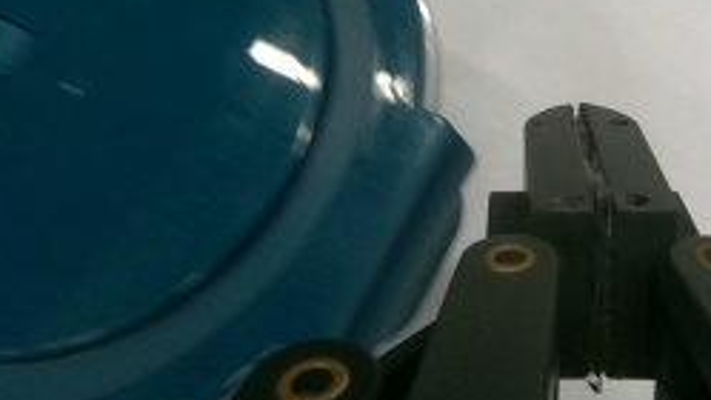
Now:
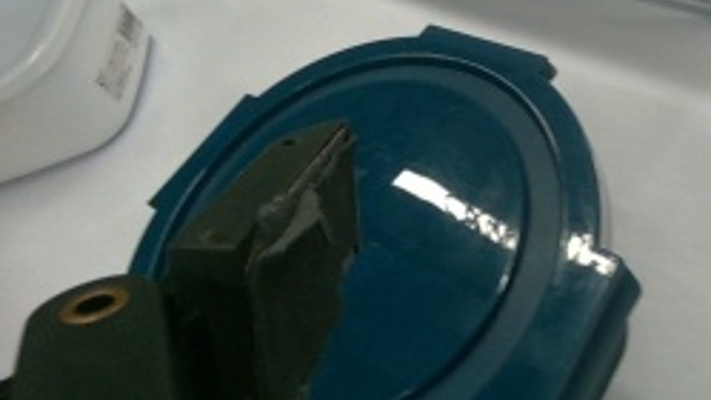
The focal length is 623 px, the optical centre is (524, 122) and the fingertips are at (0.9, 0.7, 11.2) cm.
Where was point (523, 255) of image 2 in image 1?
[324, 118]
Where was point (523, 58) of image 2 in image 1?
out of view
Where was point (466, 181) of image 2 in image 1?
[253, 23]
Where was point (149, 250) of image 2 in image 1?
out of view
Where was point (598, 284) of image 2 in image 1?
[415, 153]
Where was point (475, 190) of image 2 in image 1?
[263, 34]
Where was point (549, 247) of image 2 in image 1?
[357, 106]
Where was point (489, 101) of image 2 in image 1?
out of view
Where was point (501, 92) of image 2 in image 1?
out of view
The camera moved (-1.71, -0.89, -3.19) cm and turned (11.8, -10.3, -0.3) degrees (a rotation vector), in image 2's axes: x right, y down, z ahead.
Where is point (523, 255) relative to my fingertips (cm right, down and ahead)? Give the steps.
Match in image 1: (324, 118)
Lens distortion: small
Corrected for the turn = (324, 118) rotated by (-11.8, 10.3, 0.3) degrees = (439, 245)
Parallax in x = 439 - 523 = -84 px
Pixels from centre = 439 - 524 = -85 px
Depth = (focal length × move right - pixels from centre × move ahead) / parallax = (623 × (-1.71) - (-85) × (-3.19)) / (-84) = (-1065.33 - 271.15) / (-84) = -1336.48 / (-84) = 15.9 cm
Right of the camera = (x - centre x) × depth / focal length = (523 - 524) × 15.9 / 623 = 0.0 cm
Down from the camera = (y - centre y) × depth / focal length = (255 - 122) × 15.9 / 623 = 3.4 cm
From the fingertips = (right, down, depth) - fingertips = (0.0, 3.4, 15.9) - (0.9, 0.7, 11.2) = (-0.9, 2.7, 4.7) cm
If I closed now, would that point be between the fingertips? no
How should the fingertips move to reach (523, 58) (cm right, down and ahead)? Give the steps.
Match in image 1: out of view, so can't triangulate
Depth ≈ 20.3 cm
Right of the camera = (x - centre x) × depth / focal length = (523 - 524) × 20.3 / 623 = 0.0 cm
Down from the camera = (y - centre y) × depth / focal length = (58 - 122) × 20.3 / 623 = -2.1 cm
From the fingertips = (right, down, depth) - fingertips = (0.0, -2.1, 20.3) - (0.9, 0.7, 11.2) = (-0.9, -2.8, 9.1) cm
If I closed now, would that point be between the fingertips? no
